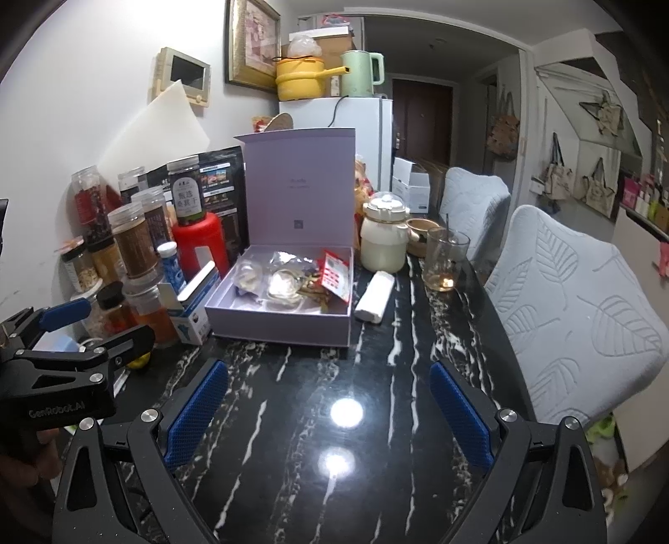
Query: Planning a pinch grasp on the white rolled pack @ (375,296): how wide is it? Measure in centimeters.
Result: 4
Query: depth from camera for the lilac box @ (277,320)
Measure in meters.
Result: 0.35
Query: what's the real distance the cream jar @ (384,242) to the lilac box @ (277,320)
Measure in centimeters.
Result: 25
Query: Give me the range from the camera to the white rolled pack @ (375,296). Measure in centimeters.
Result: 44
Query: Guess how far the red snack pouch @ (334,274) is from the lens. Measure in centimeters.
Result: 42
